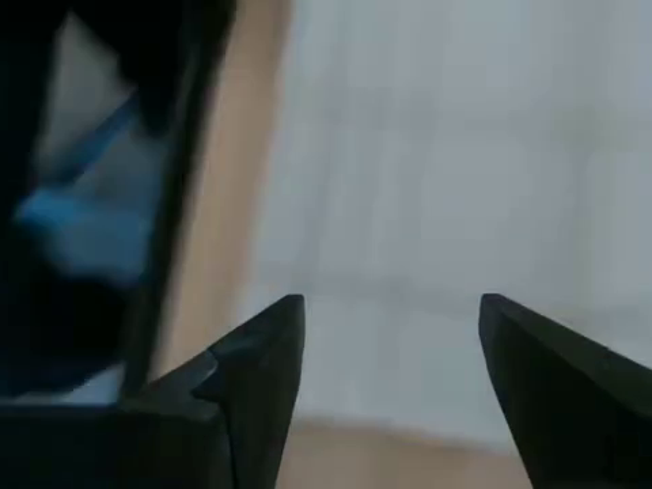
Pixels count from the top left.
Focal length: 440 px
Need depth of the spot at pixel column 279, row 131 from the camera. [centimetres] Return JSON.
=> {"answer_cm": 19.6}
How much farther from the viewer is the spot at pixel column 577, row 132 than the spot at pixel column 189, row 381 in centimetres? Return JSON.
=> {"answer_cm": 10.5}
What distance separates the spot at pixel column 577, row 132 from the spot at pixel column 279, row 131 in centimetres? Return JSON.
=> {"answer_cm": 12.4}
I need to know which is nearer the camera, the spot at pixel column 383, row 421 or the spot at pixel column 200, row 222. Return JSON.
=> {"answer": "spot at pixel column 383, row 421"}
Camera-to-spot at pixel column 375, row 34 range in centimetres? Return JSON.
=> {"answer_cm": 19.2}
